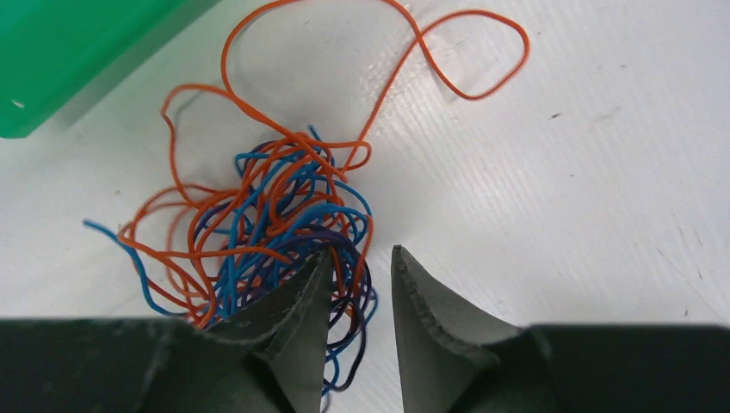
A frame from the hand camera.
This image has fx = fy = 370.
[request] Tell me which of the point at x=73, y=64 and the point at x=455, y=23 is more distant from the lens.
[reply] Between the point at x=73, y=64 and the point at x=455, y=23, the greater distance from the camera belongs to the point at x=455, y=23.
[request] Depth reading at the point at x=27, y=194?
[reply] Along the camera's viewing axis, the point at x=27, y=194 is 6.7 inches out.
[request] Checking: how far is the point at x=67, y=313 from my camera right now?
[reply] From the viewpoint of this photo, the point at x=67, y=313 is 7.4 inches away.
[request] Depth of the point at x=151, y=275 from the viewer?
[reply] The z-distance from the camera to the point at x=151, y=275 is 7.3 inches.
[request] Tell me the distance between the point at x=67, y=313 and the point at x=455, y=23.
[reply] Straight-line distance, the point at x=67, y=313 to the point at x=455, y=23: 9.3 inches.
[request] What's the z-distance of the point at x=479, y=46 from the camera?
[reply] The camera's distance to the point at x=479, y=46 comes out to 6.5 inches.
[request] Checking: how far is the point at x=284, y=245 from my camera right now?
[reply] In this image, the depth of the point at x=284, y=245 is roughly 6.4 inches.
